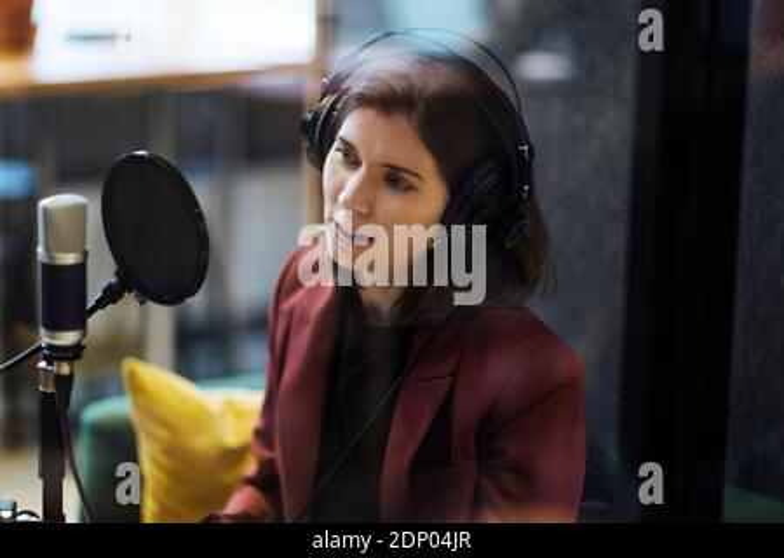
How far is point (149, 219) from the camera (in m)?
2.23
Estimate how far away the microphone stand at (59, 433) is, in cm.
222.9
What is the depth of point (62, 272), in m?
2.15
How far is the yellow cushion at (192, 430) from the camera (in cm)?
250.3
